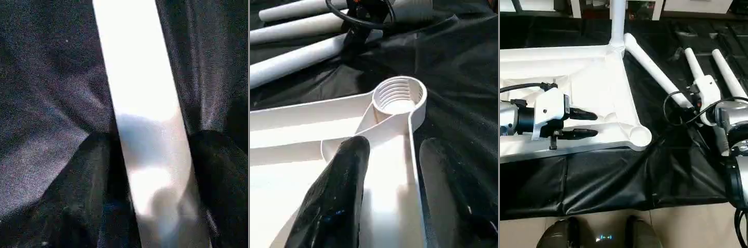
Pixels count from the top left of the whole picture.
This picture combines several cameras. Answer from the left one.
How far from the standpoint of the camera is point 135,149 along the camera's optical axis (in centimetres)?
9.1

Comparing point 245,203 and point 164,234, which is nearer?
point 245,203

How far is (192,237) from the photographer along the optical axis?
0.08 m

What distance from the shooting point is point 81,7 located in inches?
4.73

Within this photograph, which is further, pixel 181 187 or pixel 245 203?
pixel 181 187

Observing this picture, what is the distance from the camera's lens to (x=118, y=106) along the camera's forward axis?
0.10m

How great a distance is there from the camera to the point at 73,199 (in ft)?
0.21

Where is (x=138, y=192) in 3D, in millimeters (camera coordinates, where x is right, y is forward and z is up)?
(6, 87, -29)

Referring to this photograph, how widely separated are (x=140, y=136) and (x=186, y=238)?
4.7 cm

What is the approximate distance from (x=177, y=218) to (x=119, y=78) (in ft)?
0.22

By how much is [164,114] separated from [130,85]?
0.068ft

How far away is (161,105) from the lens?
0.09 meters

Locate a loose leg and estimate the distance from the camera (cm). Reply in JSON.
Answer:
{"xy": [137, 93], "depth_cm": 9.5}

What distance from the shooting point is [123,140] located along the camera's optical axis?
0.09 m

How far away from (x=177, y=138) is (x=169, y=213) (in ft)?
0.11

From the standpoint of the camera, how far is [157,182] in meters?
0.09

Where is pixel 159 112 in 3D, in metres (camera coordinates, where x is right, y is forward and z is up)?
(0.016, 0.093, 0.005)
